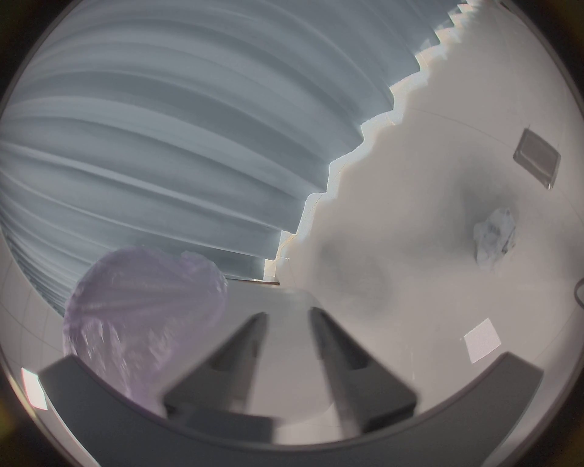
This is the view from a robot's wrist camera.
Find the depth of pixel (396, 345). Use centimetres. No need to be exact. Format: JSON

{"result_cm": 28}

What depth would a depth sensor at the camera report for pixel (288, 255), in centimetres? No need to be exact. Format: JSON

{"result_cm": 77}

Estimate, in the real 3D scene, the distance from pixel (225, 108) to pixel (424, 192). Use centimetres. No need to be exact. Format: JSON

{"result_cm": 60}

